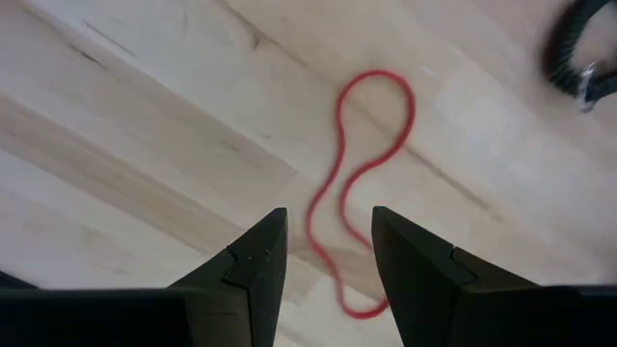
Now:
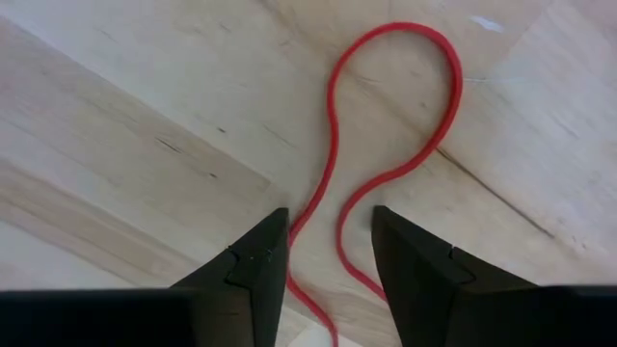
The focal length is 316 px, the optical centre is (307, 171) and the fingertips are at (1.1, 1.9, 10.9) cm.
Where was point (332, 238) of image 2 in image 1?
[337, 209]
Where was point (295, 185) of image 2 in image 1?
[314, 173]
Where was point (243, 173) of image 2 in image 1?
[280, 165]
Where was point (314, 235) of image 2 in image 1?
[326, 207]
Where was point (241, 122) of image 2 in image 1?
[280, 131]
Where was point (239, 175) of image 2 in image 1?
[277, 167]
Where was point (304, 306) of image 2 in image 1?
[318, 262]
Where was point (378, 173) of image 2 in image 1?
[366, 163]
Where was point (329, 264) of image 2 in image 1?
[336, 228]
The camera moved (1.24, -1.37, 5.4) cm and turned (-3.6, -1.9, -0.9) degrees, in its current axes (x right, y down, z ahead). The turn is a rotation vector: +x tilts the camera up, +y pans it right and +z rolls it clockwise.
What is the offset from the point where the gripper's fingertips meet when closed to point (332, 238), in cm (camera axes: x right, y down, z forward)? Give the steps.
In image 1: (337, 209)
Lens distortion: small
Corrected for the turn = (337, 209) rotated by (3.6, 1.9, 0.9) degrees = (347, 190)
Disparity in y = 190 - 238 = -48 px
Pixels from centre = 190 - 171 = 19 px
Depth = (focal length * move down - pixels from centre * move ahead) / disparity = (316 * (-1.37) - 19 * 5.4) / (-48) = (-432.92 - 102.6) / (-48) = -535.52 / (-48) = 11.2 cm
Right of the camera = (x - centre x) * depth / focal length = (332 - 307) * 11.2 / 316 = 0.9 cm
Down from the camera = (y - centre y) * depth / focal length = (238 - 171) * 11.2 / 316 = 2.4 cm
Offset = (right, down, depth) - fingertips = (0.9, 2.4, 11.2) - (1.1, 1.9, 10.9) = (-0.2, 0.5, 0.3) cm
Between the fingers? yes
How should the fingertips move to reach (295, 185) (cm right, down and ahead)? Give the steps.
In image 1: (314, 173)
Lens distortion: small
Corrected for the turn = (314, 173) rotated by (3.6, 1.9, 0.9) degrees = (325, 153)
Disparity in y = 153 - 185 = -32 px
Pixels from centre = 153 - 171 = -18 px
Depth = (focal length * move down - pixels from centre * move ahead) / disparity = (316 * (-1.37) - (-18) * 5.4) / (-32) = (-432.92 - (-97.2)) / (-32) = -335.72 / (-32) = 10.5 cm
Right of the camera = (x - centre x) * depth / focal length = (295 - 307) * 10.5 / 316 = -0.4 cm
Down from the camera = (y - centre y) * depth / focal length = (185 - 171) * 10.5 / 316 = 0.5 cm
Offset = (right, down, depth) - fingertips = (-0.4, 0.5, 10.5) - (1.1, 1.9, 10.9) = (-1.5, -1.4, -0.4) cm
Between the fingers? maybe
